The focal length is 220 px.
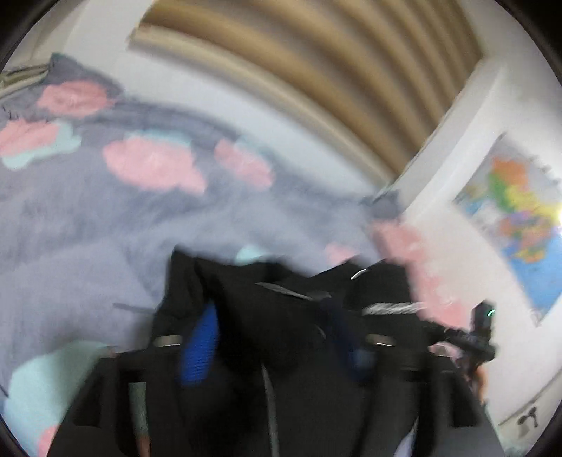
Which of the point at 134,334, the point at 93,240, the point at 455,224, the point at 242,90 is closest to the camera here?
the point at 134,334

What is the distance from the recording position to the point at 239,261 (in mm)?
347

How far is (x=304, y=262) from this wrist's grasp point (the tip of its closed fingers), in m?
0.349

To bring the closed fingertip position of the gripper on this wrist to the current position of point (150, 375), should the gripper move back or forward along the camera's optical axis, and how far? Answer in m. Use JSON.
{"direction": "back", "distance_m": 0.080}

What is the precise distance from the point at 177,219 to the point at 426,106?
1223mm

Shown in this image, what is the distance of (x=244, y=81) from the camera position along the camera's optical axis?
585 mm

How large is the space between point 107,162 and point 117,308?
0.278m

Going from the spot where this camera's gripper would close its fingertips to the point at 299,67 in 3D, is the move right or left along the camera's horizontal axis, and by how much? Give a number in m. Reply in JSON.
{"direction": "right", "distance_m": 0.081}

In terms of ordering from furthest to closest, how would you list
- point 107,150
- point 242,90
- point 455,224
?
point 455,224, point 242,90, point 107,150

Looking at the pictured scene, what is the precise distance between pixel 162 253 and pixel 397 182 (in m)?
1.222

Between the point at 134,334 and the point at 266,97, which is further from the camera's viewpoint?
the point at 266,97

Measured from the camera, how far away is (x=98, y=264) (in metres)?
0.181

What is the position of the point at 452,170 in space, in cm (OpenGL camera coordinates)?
(100.5, 38.9, -88.8)

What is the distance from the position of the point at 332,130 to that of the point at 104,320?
921 mm

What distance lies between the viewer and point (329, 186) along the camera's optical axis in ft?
3.378

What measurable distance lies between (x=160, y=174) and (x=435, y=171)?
1232 mm

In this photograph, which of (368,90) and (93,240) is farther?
(368,90)

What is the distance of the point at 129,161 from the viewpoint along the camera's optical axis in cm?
32.6

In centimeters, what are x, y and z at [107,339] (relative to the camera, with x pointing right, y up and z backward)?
(-15.5, -9.3, -13.7)

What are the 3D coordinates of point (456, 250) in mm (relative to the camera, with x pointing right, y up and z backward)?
(970, -67, -869)

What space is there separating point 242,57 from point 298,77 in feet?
0.697

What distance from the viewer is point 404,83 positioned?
0.666m

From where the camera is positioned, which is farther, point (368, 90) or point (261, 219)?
point (368, 90)

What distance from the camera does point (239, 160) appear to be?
2.140 feet

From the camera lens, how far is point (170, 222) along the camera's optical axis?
0.309 m

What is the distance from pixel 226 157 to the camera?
61.7 cm

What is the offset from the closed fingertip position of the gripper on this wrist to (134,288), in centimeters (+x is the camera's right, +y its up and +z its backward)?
(-15.7, -2.1, -6.8)
